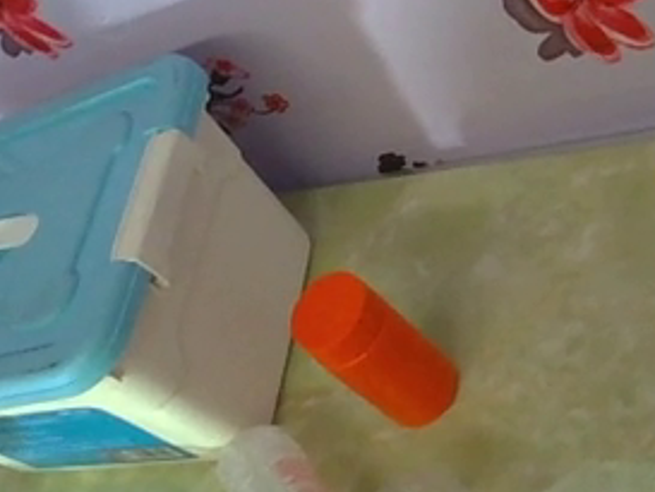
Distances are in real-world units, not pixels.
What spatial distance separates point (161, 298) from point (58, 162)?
151 millimetres

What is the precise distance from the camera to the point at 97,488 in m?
0.72

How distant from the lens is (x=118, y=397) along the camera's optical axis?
0.55m

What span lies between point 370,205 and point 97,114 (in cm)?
20.8

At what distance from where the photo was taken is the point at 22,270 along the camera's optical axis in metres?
0.59

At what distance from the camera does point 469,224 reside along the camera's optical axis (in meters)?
0.65

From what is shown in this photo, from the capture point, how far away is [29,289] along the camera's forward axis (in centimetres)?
57.7

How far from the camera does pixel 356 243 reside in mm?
702

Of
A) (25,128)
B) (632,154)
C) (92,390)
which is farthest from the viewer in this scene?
(25,128)

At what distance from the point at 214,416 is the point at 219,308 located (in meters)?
0.07

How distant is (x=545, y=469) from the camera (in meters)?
0.51

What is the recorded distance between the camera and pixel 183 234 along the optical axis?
573 mm

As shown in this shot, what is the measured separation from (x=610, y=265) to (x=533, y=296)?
5.1cm

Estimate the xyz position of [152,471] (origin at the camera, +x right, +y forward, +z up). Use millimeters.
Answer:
(-132, 698, -171)

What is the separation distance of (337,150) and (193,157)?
0.606 feet

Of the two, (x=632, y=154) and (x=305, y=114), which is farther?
(x=305, y=114)

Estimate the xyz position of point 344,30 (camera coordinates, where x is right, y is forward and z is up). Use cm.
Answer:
(1.2, 62.7, 13.9)

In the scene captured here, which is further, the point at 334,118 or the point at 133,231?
the point at 334,118

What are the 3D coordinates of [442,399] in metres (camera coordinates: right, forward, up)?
(0.071, 0.567, -0.095)

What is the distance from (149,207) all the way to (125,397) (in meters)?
0.11

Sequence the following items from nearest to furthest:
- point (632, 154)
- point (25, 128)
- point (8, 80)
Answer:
point (632, 154) → point (25, 128) → point (8, 80)

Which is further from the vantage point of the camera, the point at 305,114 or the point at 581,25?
the point at 305,114

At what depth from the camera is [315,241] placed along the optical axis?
28.72 inches
